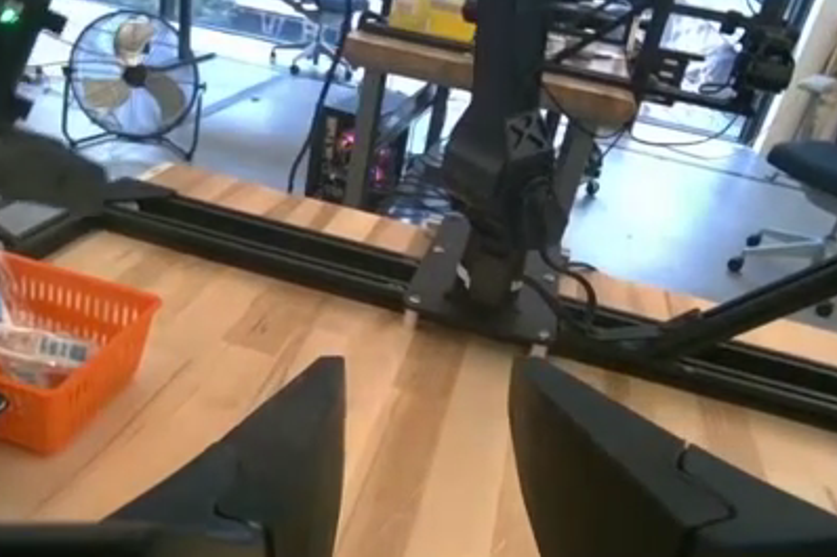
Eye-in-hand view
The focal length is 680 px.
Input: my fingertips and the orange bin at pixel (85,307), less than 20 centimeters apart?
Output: no
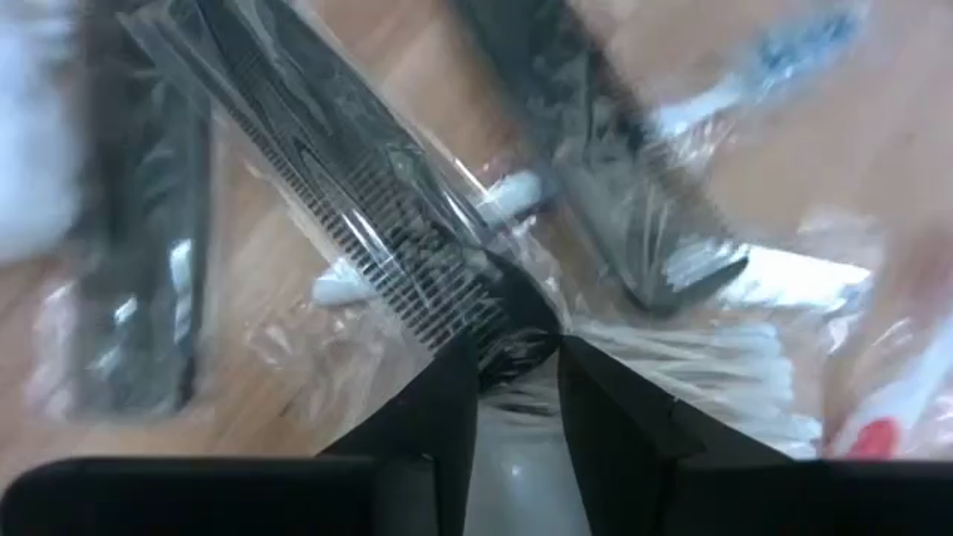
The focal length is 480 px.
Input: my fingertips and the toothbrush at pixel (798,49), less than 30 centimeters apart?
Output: yes
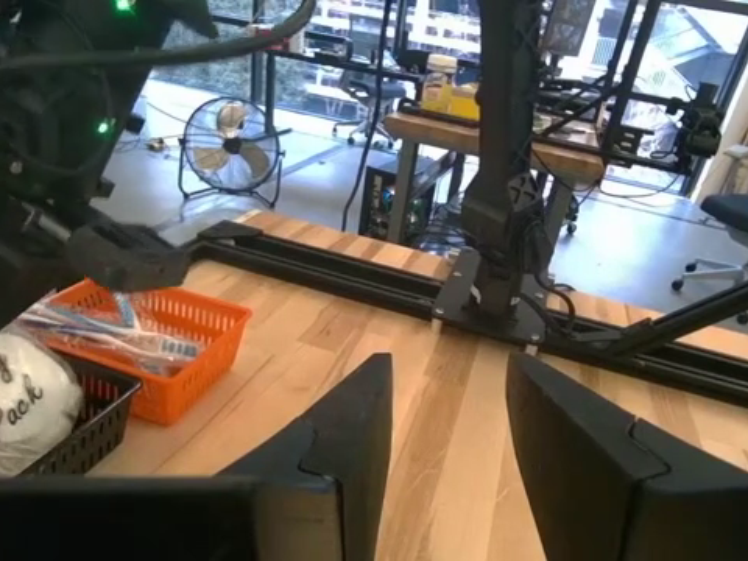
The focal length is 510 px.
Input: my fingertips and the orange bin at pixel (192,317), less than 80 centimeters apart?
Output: yes
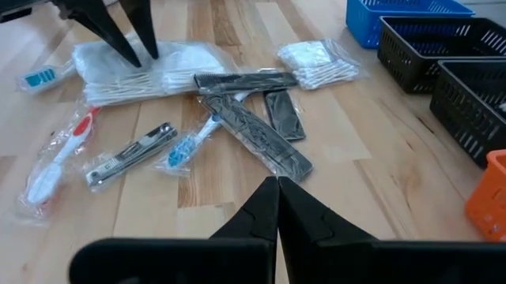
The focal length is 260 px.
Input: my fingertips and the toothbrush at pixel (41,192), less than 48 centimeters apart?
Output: yes
